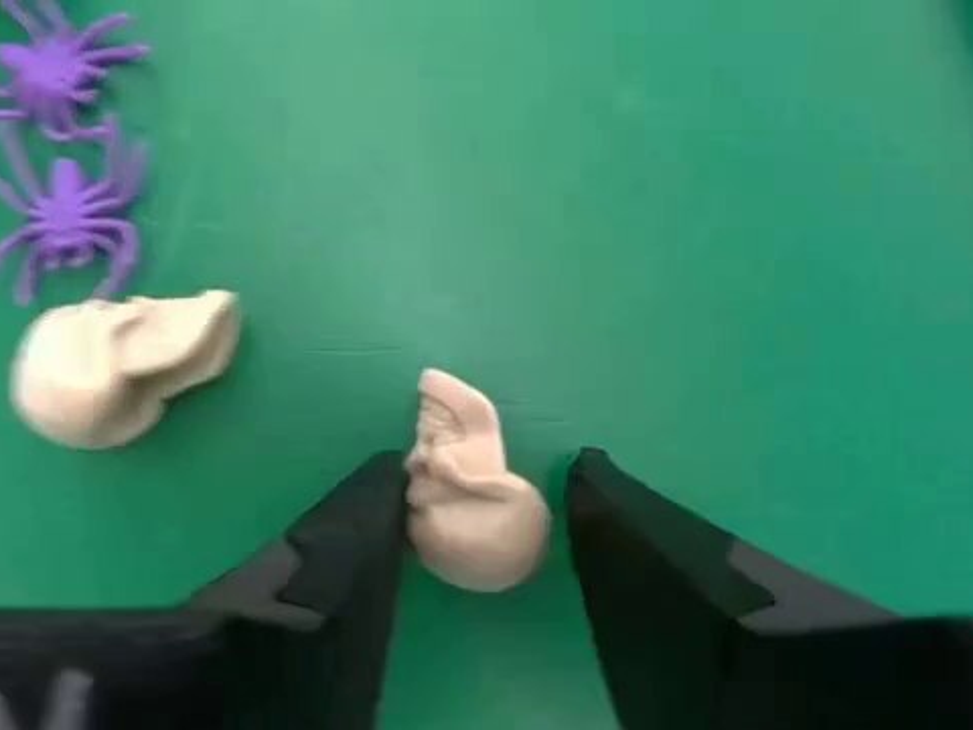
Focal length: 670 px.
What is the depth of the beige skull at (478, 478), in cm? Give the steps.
Physical size ≈ 3.1 cm
Endpoints: (478, 392), (478, 591)
Size in the image = 591 - 392 = 199 px
Depth = focal length × physical size / size in the image = 670 × 3.1 / 199 = 10.4 cm
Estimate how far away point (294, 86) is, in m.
0.126
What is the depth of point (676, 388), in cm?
12.0
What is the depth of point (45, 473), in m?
0.112
